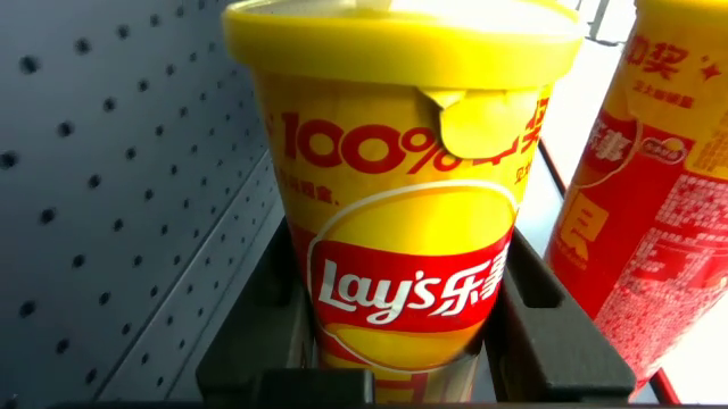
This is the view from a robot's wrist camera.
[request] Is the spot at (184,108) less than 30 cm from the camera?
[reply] Yes
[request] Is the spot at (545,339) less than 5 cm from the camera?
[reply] No
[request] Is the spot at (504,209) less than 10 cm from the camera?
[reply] Yes
